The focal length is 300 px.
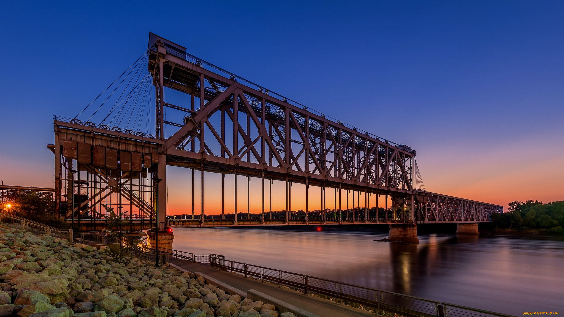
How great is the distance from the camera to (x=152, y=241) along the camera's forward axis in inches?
1407

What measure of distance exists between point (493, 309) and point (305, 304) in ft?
80.8

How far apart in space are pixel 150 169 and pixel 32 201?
20.8 metres

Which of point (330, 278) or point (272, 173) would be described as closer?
point (330, 278)

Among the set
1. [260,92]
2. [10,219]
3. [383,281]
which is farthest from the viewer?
[260,92]

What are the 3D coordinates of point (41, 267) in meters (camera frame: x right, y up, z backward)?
(-10.61, -4.82, -13.05)

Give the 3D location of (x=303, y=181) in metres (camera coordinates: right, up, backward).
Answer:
(4.61, -4.90, -63.19)

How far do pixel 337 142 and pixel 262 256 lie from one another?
35.0 metres

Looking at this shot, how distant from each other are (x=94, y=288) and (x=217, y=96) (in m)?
37.1

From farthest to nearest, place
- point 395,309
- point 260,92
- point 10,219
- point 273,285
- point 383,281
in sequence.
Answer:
point 260,92
point 383,281
point 10,219
point 273,285
point 395,309

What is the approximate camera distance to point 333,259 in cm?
6462

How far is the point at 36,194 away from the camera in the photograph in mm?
45406

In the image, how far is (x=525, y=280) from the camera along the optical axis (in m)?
43.7

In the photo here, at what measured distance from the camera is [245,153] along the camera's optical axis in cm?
4906

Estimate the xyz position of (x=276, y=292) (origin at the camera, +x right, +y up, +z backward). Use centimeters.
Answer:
(-32, -854, -1881)

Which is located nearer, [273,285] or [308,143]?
[273,285]

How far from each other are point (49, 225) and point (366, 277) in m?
40.5

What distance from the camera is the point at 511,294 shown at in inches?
1388

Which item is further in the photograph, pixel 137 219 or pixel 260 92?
pixel 260 92

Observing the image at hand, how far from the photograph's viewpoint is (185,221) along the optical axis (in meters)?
40.7

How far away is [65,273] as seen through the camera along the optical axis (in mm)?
13102

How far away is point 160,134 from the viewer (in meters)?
38.6

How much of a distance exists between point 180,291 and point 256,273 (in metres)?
8.84
